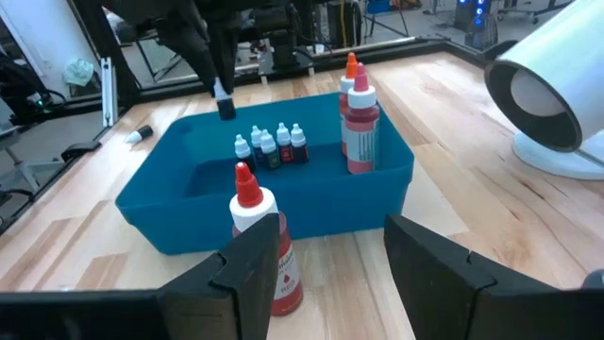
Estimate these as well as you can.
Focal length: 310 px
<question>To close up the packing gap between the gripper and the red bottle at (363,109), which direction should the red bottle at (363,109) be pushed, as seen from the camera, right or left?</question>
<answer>left</answer>
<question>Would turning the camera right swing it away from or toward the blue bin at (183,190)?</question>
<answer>away from</answer>
